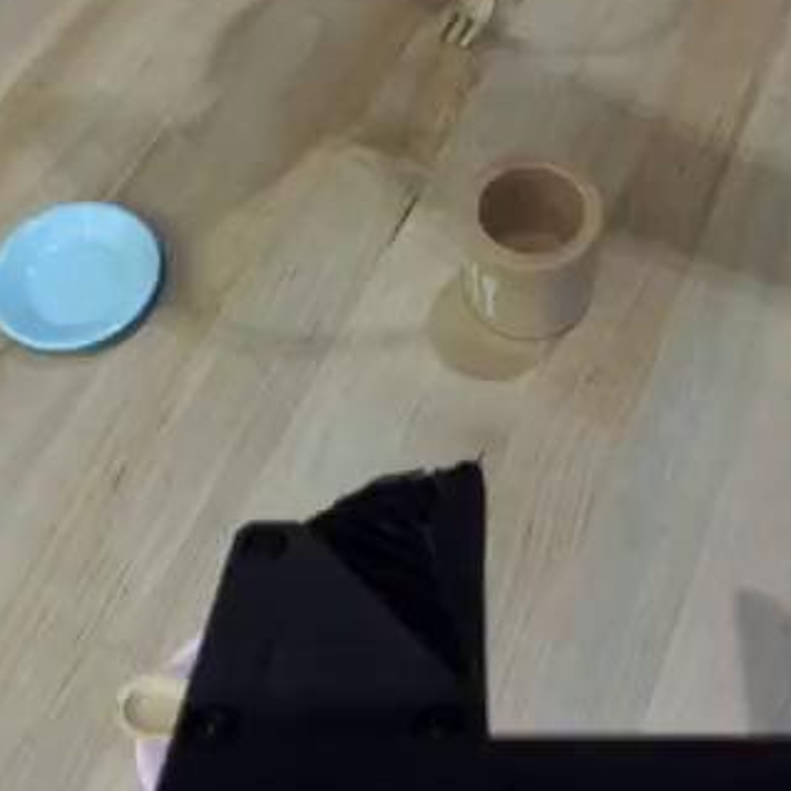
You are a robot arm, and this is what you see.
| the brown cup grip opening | 5.2cm. |
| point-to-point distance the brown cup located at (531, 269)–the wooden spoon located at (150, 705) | 21.6cm. |
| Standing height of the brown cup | 5.8cm. |
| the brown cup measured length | 7.6cm. |
